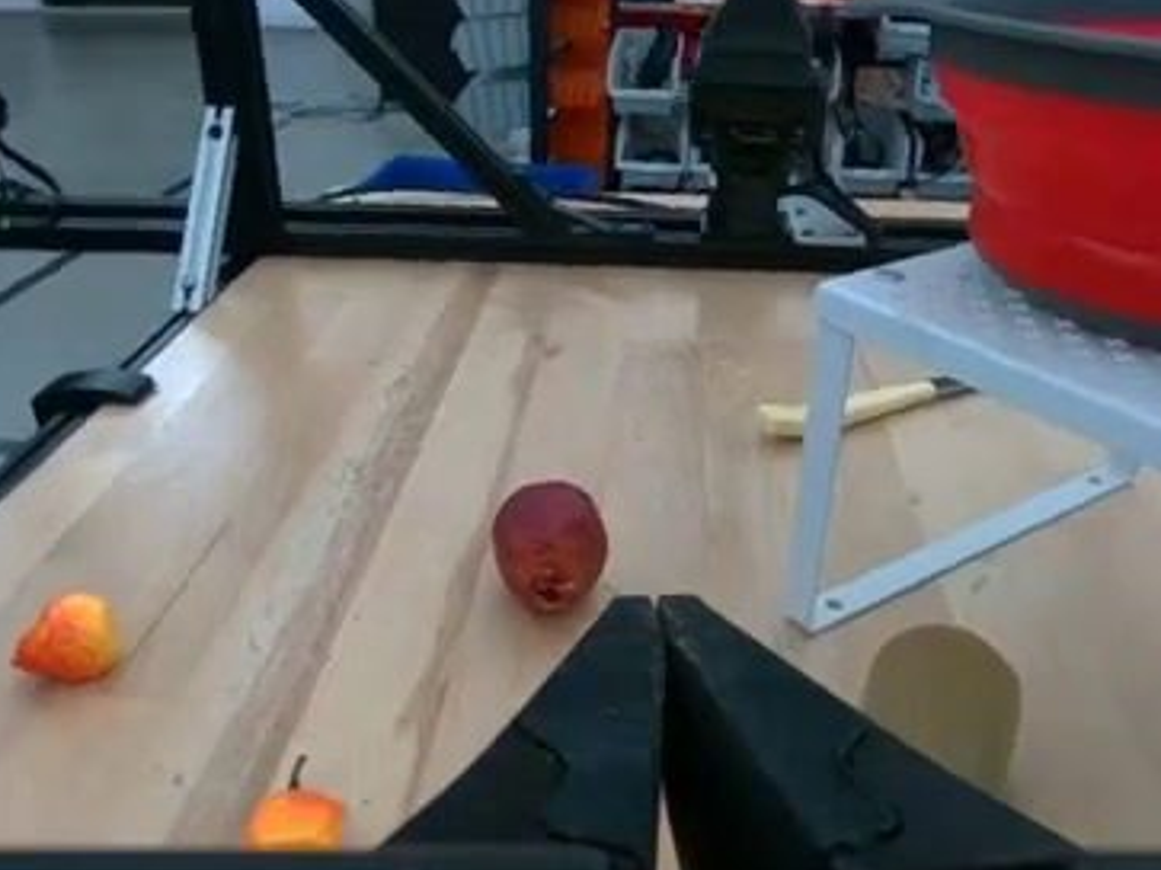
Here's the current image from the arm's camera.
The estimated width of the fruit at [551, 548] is 4.2 centimetres.
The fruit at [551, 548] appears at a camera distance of 38.5 centimetres.
